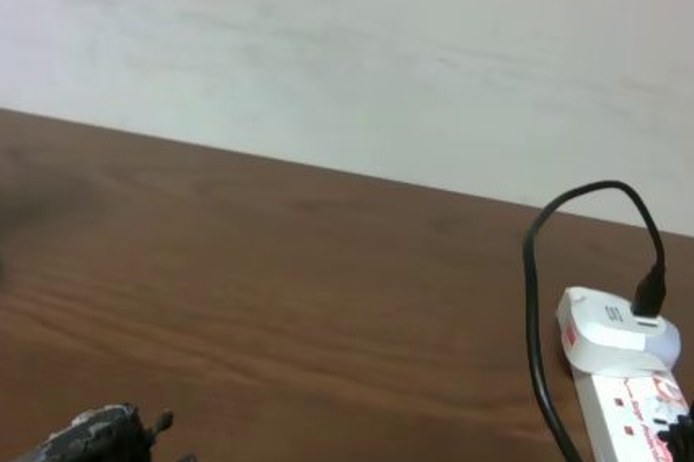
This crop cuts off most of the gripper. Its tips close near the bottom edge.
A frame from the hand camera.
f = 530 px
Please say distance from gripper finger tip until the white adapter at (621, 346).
Looks like 28.8 centimeters.
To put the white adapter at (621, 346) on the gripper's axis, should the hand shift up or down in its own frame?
It's down in the gripper's frame.
